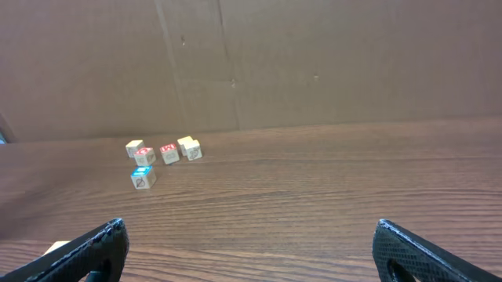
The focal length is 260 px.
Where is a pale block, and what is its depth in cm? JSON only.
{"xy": [145, 157], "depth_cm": 53.5}
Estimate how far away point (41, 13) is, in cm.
61.6
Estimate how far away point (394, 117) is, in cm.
57.3
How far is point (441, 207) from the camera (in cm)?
33.0
